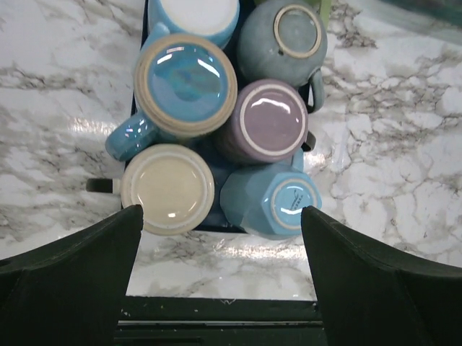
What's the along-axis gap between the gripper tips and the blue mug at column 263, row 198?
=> 6.5 cm
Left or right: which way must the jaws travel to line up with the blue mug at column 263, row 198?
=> Right
